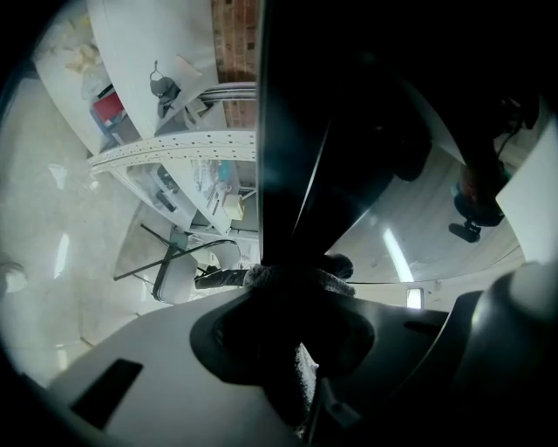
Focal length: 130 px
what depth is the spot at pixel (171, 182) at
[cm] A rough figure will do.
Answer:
68 centimetres
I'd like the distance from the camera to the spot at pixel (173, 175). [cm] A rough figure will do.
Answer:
46 centimetres
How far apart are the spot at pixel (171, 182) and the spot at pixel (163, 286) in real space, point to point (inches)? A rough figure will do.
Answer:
26 inches
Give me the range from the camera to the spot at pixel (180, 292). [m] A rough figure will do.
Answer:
0.79 metres
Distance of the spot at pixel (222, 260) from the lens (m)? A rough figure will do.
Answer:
1.07 metres
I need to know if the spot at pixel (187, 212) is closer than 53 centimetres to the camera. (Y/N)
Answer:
N
